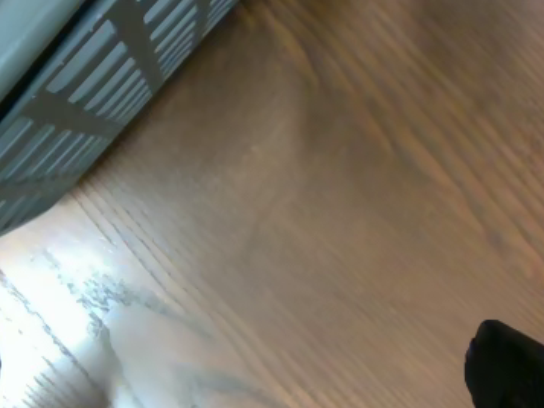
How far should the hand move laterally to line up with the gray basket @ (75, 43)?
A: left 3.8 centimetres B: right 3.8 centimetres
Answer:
A: left 3.8 centimetres
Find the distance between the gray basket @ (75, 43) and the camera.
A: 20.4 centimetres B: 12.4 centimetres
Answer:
B: 12.4 centimetres
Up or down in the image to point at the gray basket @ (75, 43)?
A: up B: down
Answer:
A: up
